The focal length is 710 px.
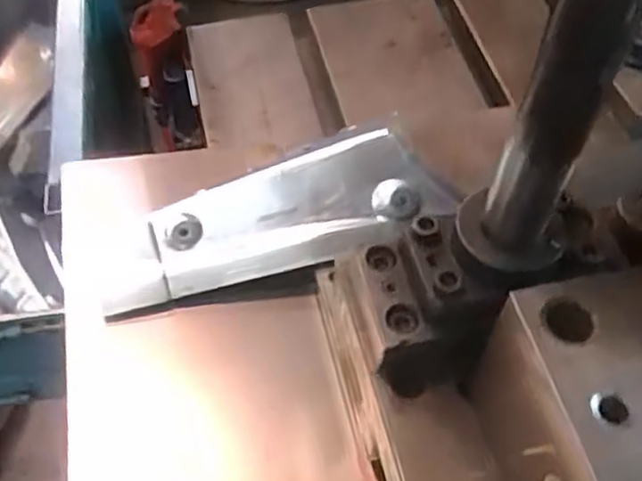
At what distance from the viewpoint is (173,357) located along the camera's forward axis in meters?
0.561

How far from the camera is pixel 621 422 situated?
0.284m

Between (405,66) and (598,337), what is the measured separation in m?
0.542

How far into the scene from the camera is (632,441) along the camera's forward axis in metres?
0.280

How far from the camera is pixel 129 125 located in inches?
47.54

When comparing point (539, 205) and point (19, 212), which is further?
point (19, 212)

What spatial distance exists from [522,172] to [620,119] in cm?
37.8

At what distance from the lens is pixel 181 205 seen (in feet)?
1.948

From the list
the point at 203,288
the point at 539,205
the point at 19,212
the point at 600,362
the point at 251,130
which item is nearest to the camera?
the point at 600,362

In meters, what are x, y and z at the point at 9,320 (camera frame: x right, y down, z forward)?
(-0.396, 0.101, 0.878)

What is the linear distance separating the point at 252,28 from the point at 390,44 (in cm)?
17.5

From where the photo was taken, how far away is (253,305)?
584 mm

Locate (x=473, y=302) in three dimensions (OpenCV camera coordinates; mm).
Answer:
(80, 33, 377)

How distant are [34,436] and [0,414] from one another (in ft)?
0.592

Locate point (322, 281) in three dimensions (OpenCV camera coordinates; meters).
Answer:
(0.001, 0.034, 0.588)

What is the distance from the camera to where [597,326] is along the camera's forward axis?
0.308m

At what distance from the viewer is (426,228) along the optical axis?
0.389 metres

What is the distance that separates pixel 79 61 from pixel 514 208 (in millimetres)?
709

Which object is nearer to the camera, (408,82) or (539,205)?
(539,205)

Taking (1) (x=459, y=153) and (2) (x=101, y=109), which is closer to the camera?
(1) (x=459, y=153)

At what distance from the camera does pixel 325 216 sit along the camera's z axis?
59.3 centimetres

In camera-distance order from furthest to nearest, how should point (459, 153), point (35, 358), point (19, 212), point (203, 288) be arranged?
1. point (19, 212)
2. point (35, 358)
3. point (459, 153)
4. point (203, 288)

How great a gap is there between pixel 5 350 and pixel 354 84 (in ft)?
1.901
